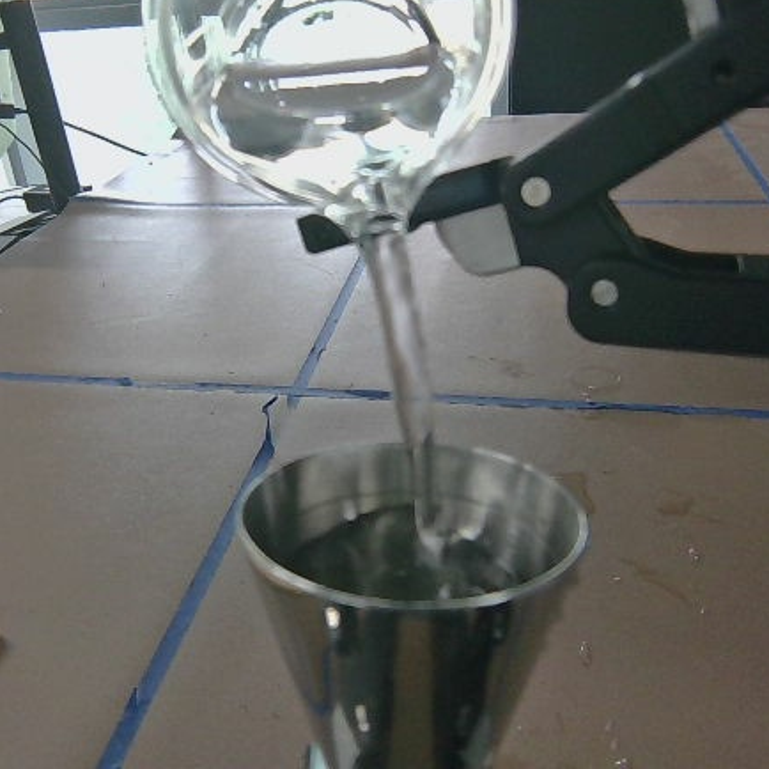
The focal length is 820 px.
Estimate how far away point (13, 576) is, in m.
0.445
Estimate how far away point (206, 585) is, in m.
0.428
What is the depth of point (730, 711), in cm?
33.9
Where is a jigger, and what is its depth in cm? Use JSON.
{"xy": [410, 675], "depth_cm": 15.0}
